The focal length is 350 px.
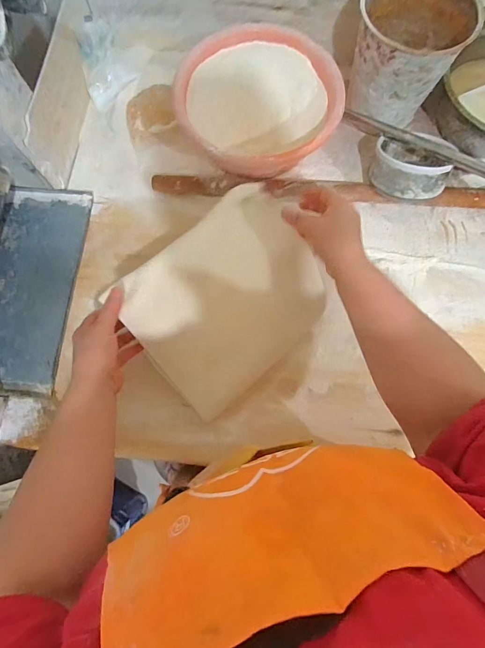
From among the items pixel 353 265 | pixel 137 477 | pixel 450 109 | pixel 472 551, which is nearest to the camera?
pixel 472 551

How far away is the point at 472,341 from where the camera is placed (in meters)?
0.58

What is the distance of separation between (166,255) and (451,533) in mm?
416

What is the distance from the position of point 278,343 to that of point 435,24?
1.817 feet

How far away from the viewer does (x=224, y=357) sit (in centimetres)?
52.0

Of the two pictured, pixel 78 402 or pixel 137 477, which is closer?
pixel 78 402

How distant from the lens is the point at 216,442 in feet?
1.74

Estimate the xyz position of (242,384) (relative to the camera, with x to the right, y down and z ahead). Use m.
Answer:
(0.000, 0.092, 0.534)

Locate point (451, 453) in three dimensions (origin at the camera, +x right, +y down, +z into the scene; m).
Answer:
(0.172, 0.107, 0.291)

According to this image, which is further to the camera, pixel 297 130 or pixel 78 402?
pixel 297 130

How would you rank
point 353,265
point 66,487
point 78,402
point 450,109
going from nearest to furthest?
1. point 66,487
2. point 78,402
3. point 353,265
4. point 450,109

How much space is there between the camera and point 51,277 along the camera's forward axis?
596 millimetres

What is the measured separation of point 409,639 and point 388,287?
0.31 m

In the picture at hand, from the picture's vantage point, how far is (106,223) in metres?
0.62

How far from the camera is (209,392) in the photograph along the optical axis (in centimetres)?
52.1

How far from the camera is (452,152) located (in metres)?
0.52

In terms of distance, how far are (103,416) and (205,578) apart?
221 mm

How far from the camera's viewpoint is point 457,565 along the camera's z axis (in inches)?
7.48

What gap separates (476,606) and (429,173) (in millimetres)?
540

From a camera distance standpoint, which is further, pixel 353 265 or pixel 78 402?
pixel 353 265

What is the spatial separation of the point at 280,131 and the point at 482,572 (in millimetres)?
651

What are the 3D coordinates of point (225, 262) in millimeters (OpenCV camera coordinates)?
(-24, -88, 504)

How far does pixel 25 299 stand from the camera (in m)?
0.59
